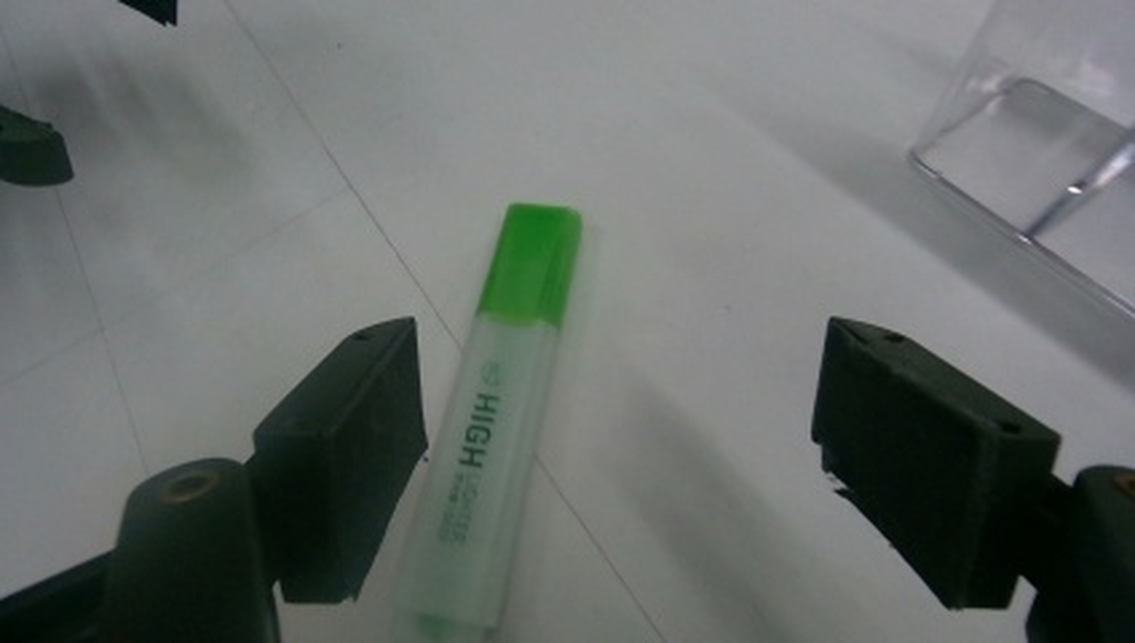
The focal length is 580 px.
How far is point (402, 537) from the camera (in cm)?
14.8
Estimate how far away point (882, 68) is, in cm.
20.8
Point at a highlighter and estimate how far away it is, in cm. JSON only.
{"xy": [496, 430], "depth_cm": 14.3}
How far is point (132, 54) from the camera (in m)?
0.253
